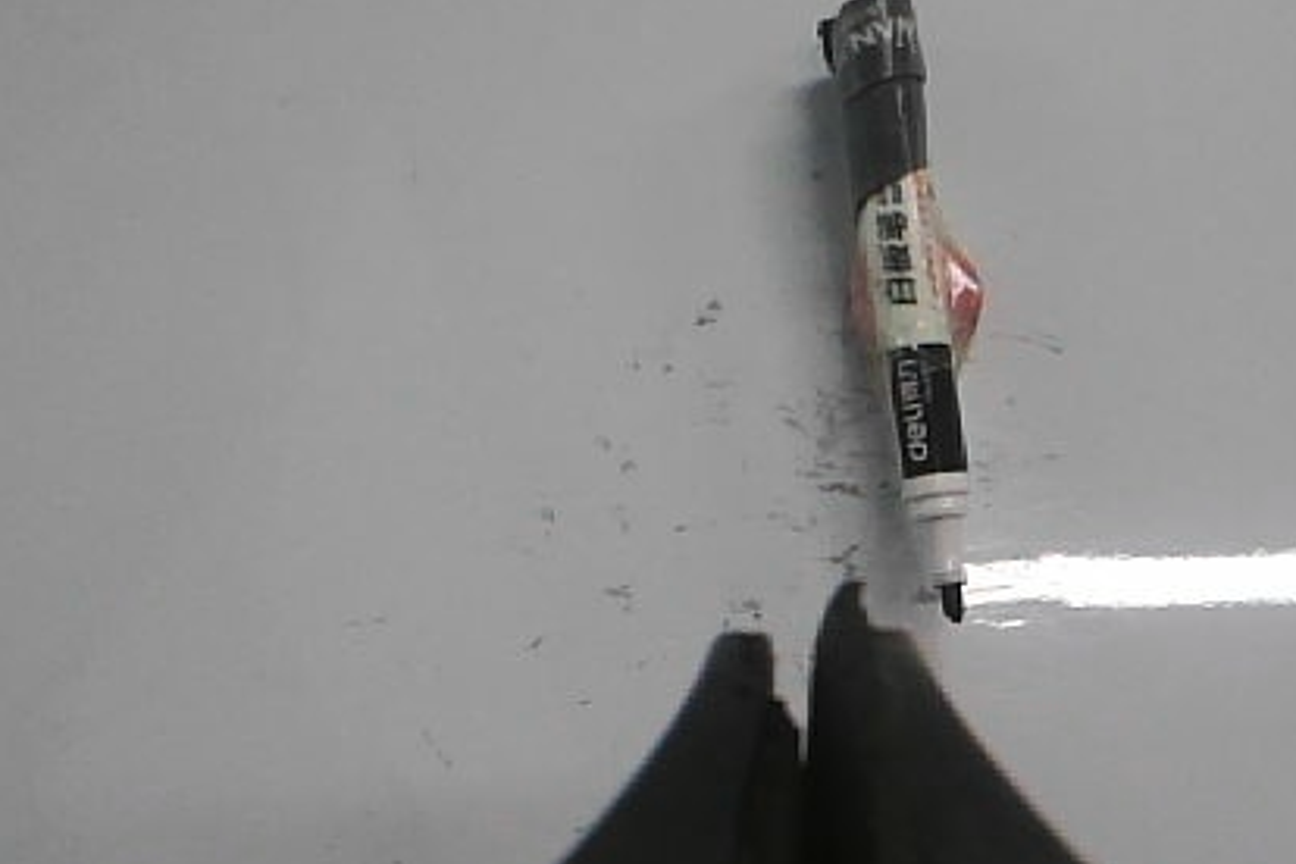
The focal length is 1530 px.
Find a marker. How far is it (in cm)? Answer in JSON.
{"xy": [925, 295], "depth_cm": 32.8}
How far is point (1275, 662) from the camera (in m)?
0.337
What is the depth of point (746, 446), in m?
0.349
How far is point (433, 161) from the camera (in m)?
0.361
